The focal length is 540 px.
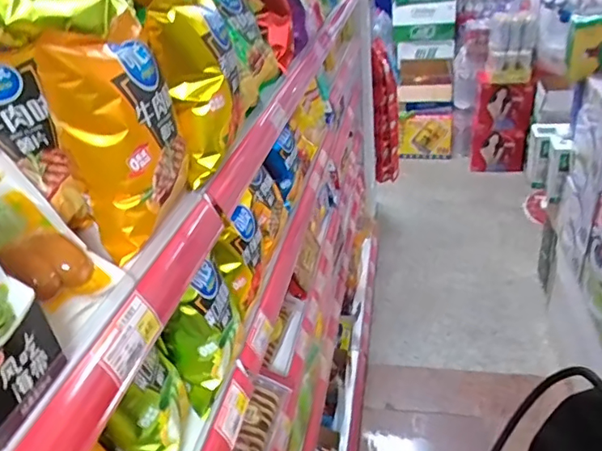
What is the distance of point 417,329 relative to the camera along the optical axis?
192.5 cm

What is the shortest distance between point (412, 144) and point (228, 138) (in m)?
2.37

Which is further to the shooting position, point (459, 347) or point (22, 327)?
point (459, 347)

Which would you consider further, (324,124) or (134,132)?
(324,124)

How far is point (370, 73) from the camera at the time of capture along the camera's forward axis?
2020 mm

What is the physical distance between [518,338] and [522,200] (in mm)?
858

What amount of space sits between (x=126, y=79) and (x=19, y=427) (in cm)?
26.8

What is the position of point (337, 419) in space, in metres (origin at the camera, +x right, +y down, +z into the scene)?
(0.102, 0.539, 1.489)

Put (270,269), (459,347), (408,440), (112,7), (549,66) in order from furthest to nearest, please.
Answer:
(549,66) → (459,347) → (408,440) → (270,269) → (112,7)

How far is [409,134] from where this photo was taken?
282.4 centimetres

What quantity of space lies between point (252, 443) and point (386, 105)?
1.58m

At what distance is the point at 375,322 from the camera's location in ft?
6.51

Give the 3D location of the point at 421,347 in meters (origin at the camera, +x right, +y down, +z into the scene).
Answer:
(0.418, 0.421, 1.849)

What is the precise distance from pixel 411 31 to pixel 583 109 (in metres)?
1.24

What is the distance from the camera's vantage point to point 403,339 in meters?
1.89

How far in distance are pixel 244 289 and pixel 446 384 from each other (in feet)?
3.85

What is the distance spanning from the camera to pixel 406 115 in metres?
2.79

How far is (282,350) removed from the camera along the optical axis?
1028 millimetres

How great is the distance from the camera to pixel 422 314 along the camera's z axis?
198.5cm

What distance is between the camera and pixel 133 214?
46.9 centimetres

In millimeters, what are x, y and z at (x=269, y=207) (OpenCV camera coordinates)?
(-53, -30, 885)

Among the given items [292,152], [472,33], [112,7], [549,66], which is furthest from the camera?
[472,33]

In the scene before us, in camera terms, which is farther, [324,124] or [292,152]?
[324,124]
